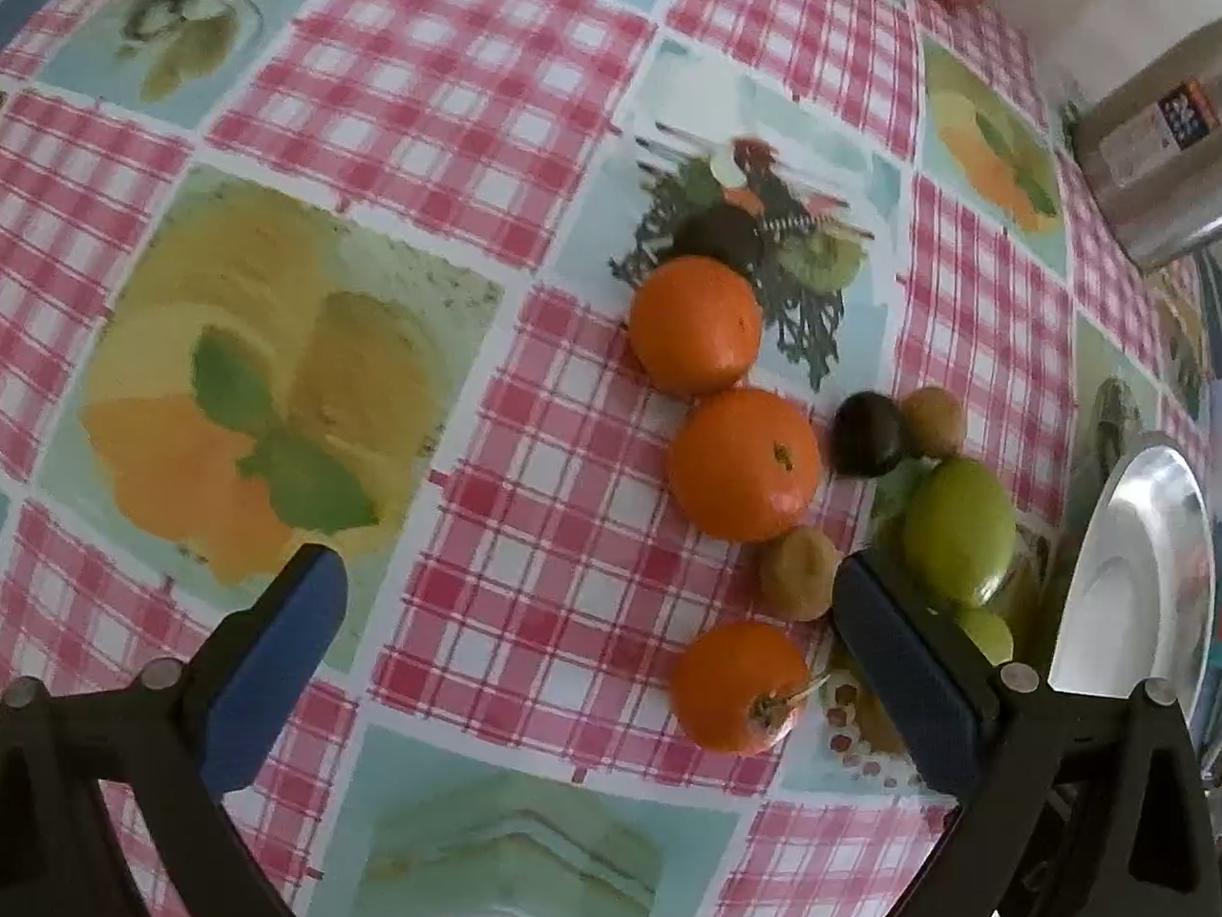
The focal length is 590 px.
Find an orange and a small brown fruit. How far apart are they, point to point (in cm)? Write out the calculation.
Orange: pixel (694, 319), depth: about 14.0 cm
Small brown fruit: pixel (800, 565), depth: about 14.2 cm
Difference in the image plane: about 7.0 cm
Depth difference = 14.2 - 14.0 = 0.2 cm
Distance = sqrt(difference in the image plane^2 + depth difference^2) = sqrt(7.0^2 + 0.2^2) = 7.0 cm
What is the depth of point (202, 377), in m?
0.137
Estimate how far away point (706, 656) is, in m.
0.130
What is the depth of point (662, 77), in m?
0.193
